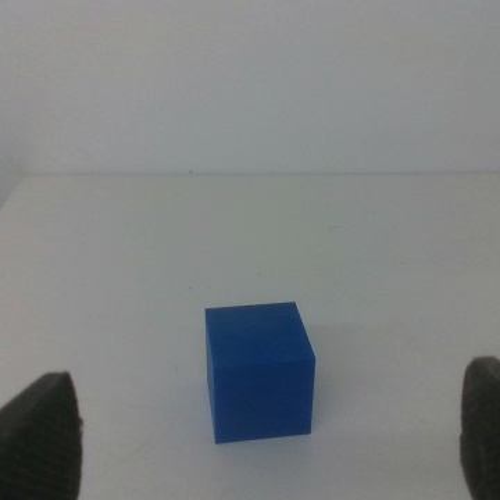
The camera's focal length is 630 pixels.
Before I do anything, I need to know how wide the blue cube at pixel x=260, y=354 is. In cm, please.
Around 5.3 centimeters.
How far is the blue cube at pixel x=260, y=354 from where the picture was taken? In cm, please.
Around 31.1 centimeters.
